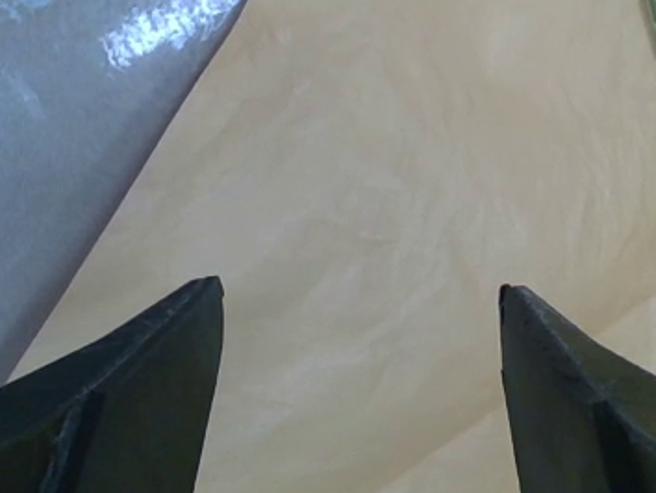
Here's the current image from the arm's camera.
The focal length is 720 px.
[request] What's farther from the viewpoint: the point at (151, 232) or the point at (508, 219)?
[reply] the point at (508, 219)
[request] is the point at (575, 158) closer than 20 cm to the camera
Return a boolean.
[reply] false
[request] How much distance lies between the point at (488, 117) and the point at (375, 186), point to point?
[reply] 6.2 cm
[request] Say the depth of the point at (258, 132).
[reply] 27.5 cm
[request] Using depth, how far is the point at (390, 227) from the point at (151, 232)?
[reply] 9.6 cm
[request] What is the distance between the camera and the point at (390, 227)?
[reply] 30.2 cm
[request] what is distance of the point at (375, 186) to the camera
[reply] 29.7 cm
